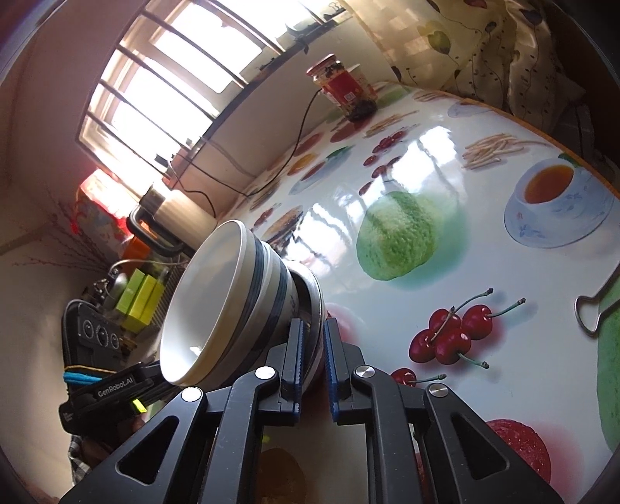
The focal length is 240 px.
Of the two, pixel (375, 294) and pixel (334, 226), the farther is pixel (334, 226).
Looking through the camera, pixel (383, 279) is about 16 centimetres away.
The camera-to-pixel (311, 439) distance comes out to 12 centimetres.
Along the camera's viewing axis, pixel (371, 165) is 25 centimetres out.
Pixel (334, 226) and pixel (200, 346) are 16 centimetres apart.
